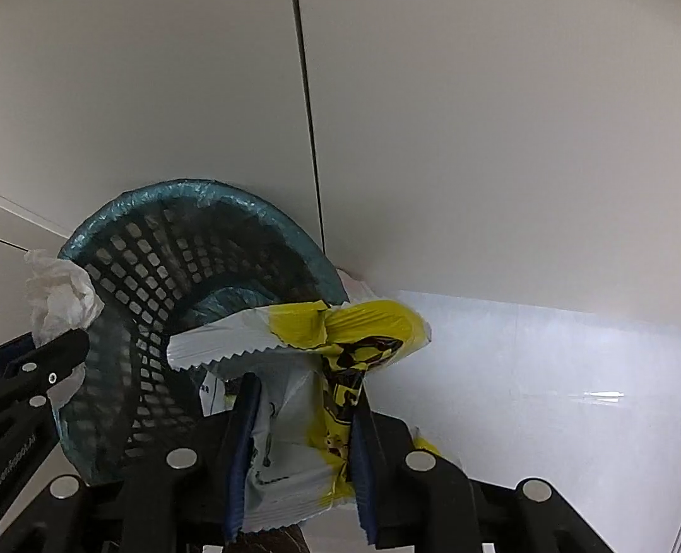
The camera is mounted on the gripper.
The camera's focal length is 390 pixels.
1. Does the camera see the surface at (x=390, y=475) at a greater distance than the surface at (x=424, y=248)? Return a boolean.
False
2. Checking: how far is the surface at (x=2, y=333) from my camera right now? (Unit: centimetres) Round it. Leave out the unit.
39
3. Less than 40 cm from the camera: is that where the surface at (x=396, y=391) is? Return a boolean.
False
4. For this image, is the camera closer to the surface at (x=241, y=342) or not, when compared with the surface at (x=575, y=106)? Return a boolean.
True
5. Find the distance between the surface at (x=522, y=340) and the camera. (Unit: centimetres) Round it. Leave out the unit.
77
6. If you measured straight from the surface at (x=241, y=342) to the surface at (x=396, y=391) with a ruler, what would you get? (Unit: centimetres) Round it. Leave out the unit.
70
